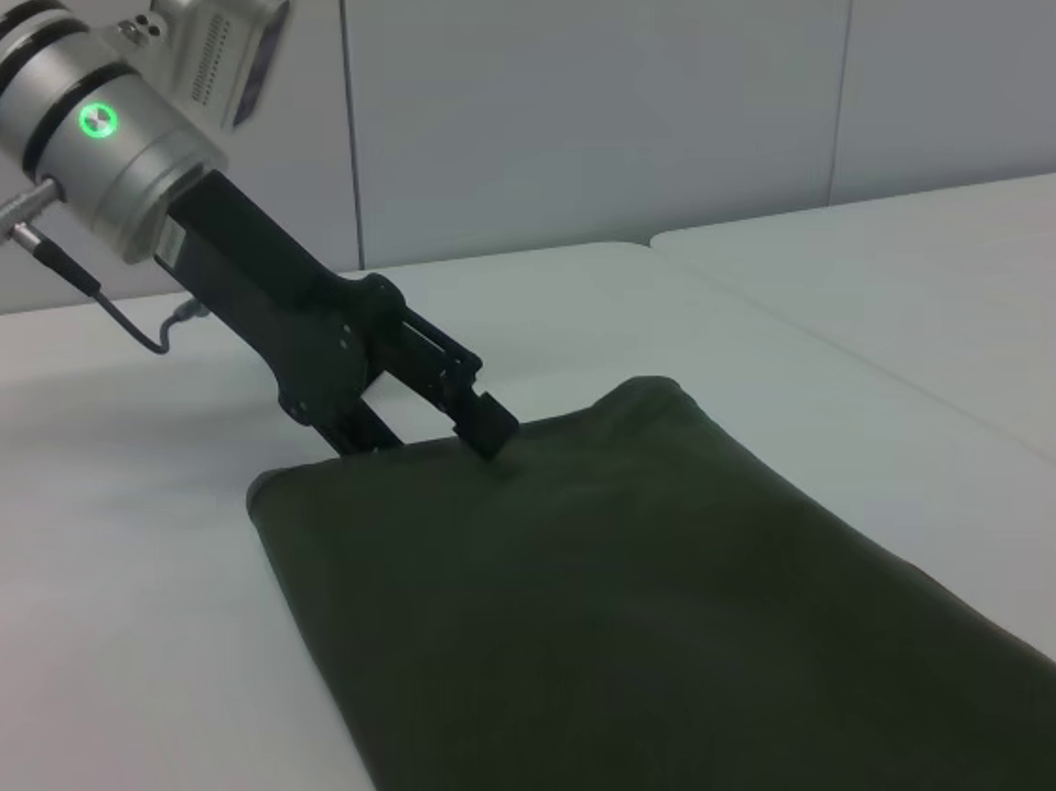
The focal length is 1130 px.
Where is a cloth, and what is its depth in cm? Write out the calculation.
Position in the image: (598, 645)
Endpoints: (297, 620), (985, 620)
Apparent size = 985 - 297 = 688 px
Actual size: about 24.1 cm
Distance from the camera = focal length * actual size / apparent size = 1130 * 24.1 / 688 = 39.6 cm
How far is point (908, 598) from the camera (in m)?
0.42
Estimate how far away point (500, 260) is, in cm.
80.5
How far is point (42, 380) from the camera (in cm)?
61.6
